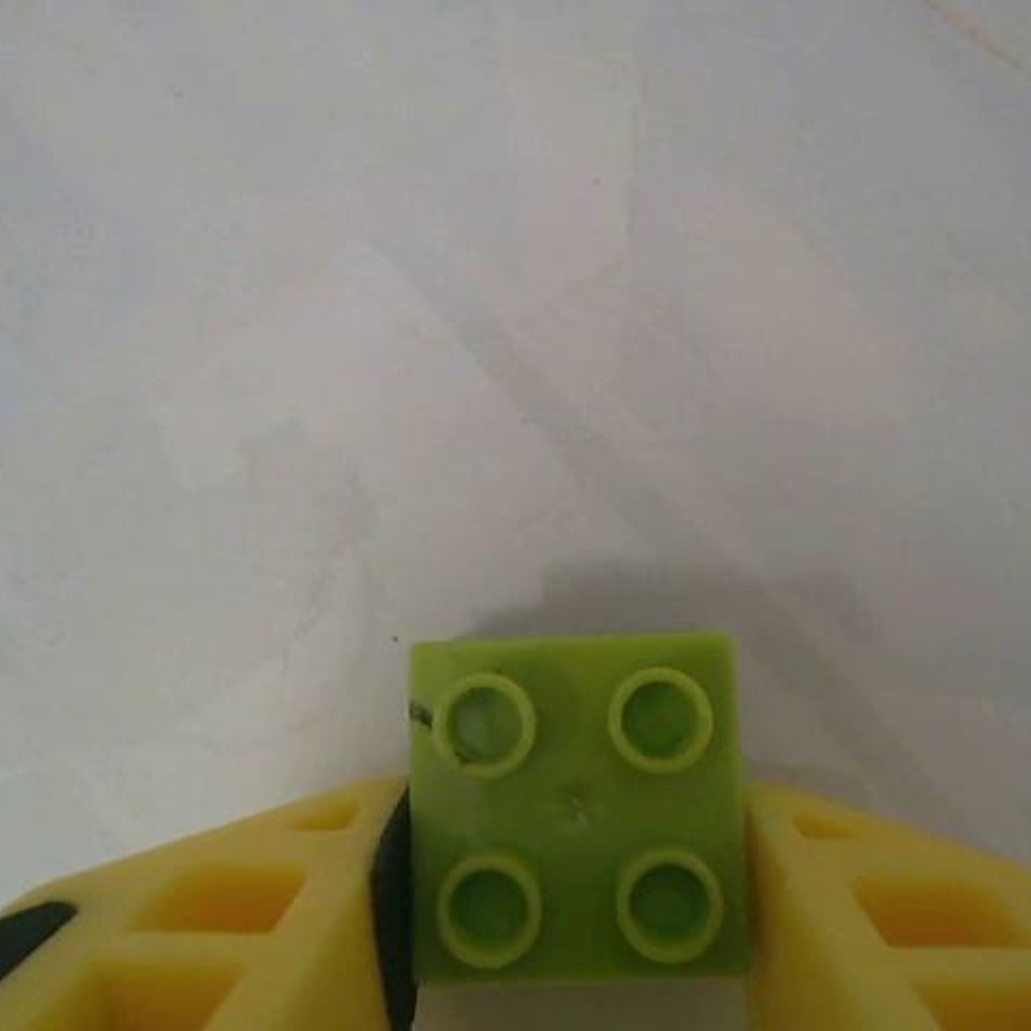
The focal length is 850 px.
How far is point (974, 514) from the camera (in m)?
0.102
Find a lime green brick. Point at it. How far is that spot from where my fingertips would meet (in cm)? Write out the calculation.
Where the fingertips would meet: at (577, 817), depth ≈ 9.4 cm
Lime green brick: at (581, 810), depth ≈ 7.8 cm
Ahead = object depth - fingertip depth = 7.8 - 9.4 = -1.6 cm
Right of the fingertips ≈ 0.0 cm
Down from the fingertips ≈ -0.6 cm
Straight-line distance = √(ahead² + right² + down²) = √((-1.6)² + 0.0² + (-0.6)²) = 1.7 cm
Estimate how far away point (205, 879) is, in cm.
7.1
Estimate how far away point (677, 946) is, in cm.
7.5
